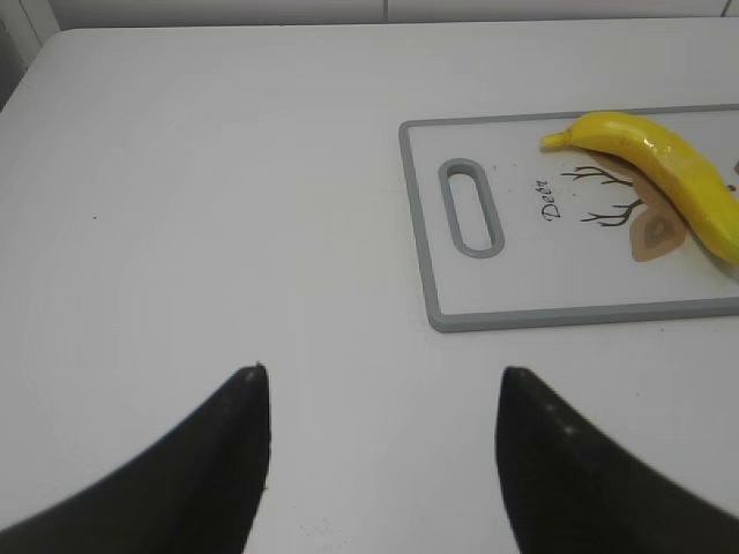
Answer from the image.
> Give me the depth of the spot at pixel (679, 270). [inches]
16.5 in
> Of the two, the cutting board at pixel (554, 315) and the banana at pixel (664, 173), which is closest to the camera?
The cutting board
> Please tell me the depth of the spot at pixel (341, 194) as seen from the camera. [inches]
18.8 in
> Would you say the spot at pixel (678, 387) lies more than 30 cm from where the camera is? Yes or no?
Yes
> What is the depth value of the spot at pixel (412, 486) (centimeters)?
32.5 cm
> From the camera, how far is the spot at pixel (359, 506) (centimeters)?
31.8 cm
